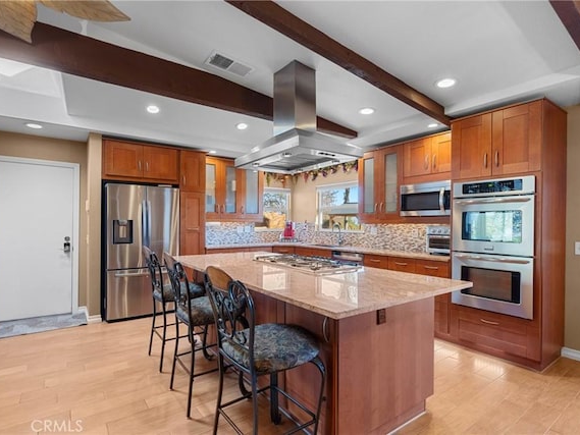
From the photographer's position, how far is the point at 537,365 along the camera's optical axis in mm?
2813

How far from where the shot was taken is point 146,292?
4.19 m

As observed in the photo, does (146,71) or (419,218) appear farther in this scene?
(419,218)

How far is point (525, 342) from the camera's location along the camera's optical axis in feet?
9.36

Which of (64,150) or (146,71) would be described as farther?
(64,150)

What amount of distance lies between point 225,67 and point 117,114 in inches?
65.7

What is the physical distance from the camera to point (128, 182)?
4.17 m

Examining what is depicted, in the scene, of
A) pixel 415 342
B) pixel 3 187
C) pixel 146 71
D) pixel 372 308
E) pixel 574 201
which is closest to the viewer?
pixel 372 308

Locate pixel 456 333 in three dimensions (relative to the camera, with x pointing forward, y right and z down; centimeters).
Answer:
(336, 171, 120)

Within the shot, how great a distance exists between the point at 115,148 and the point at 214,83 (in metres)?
1.90

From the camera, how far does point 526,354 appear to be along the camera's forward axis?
2842 mm

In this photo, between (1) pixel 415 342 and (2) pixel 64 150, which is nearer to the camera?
(1) pixel 415 342

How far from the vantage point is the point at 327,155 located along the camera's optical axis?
2.66m

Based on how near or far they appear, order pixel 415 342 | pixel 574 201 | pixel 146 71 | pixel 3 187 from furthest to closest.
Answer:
pixel 3 187 → pixel 574 201 → pixel 146 71 → pixel 415 342

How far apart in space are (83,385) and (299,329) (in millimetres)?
1891

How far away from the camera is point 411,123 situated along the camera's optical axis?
3.59 meters

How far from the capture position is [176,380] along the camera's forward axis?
101 inches

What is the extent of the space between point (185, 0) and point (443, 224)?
139 inches

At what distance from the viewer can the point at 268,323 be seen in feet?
7.26

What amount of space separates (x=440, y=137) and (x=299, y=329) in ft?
9.73

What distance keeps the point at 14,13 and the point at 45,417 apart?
2.40 metres

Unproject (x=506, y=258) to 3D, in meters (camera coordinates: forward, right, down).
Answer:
(2.96, 1.95, 0.37)

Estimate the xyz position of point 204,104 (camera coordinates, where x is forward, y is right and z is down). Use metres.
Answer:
(2.93, -0.79, -1.04)
